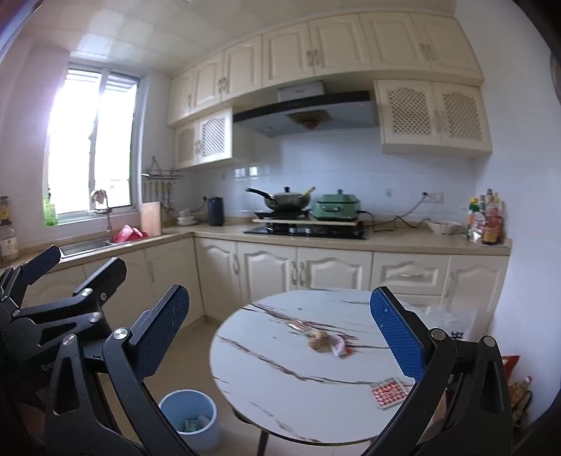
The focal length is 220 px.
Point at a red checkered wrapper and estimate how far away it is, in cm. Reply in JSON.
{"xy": [388, 393], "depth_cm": 24.3}
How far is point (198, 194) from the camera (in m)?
2.109
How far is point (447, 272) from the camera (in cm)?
77.6
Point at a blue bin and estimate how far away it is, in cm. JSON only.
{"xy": [201, 404], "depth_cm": 63.5}
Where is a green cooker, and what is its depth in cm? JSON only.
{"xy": [339, 206], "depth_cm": 108.1}
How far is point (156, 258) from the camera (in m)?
1.181
